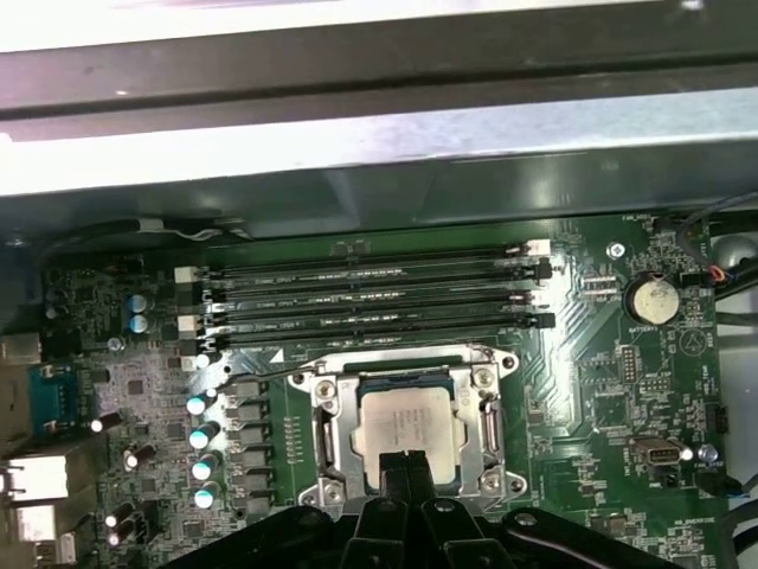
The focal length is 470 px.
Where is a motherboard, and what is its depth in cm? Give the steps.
Position in the image: (243, 378)
Endpoints: (33, 391), (719, 391)
Span in pixels = 719 - 33 = 686 px
Real span ≈ 30.5 cm
Depth = focal length · real span / span in pixels = 470 · 30.5 / 686 = 20.9 cm
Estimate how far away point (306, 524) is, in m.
0.102
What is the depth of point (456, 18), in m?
0.060
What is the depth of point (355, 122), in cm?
6.2
